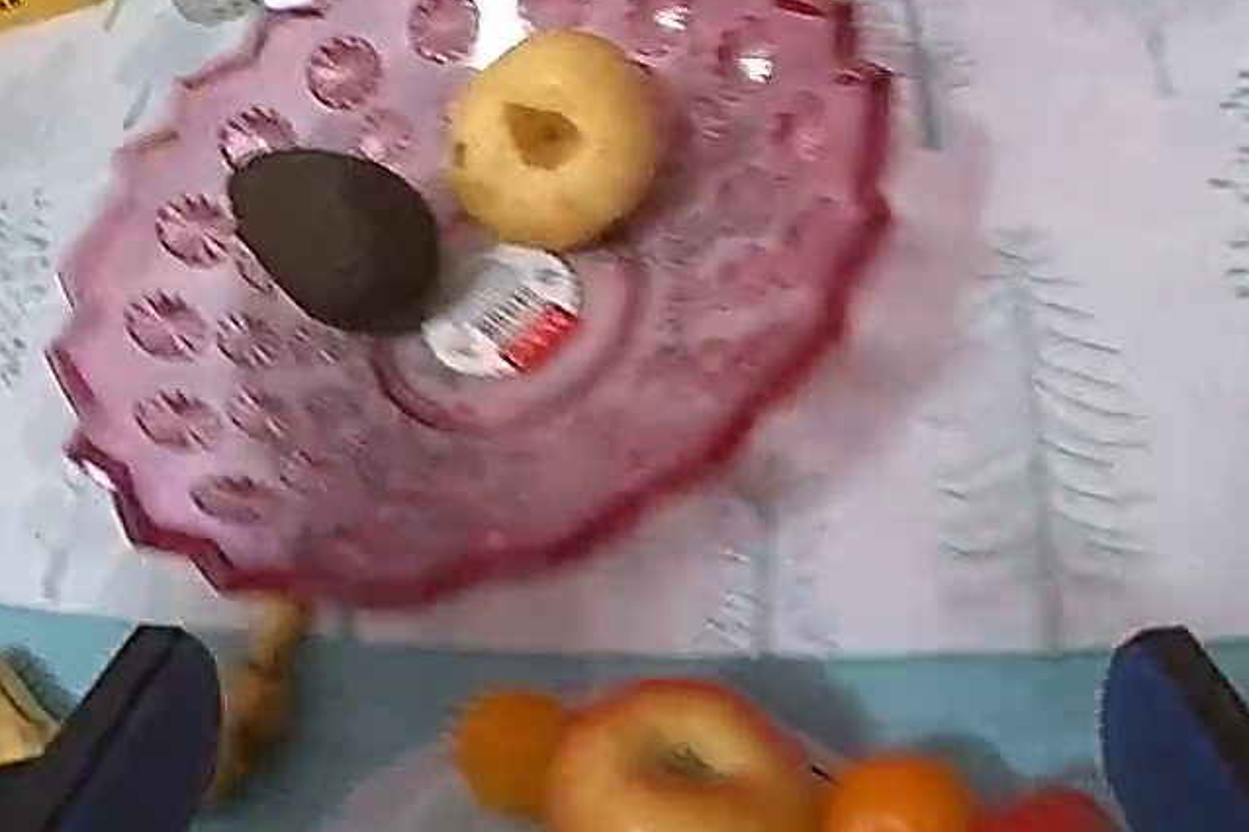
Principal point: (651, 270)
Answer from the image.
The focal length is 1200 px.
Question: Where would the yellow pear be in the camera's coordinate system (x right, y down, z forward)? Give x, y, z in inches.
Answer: [-1.3, -2.1, 15.1]

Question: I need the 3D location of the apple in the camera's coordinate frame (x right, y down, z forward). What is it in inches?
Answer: [0.2, 4.2, 9.6]

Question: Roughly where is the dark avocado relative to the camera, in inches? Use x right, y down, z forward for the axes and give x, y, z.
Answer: [-4.1, -0.9, 14.9]

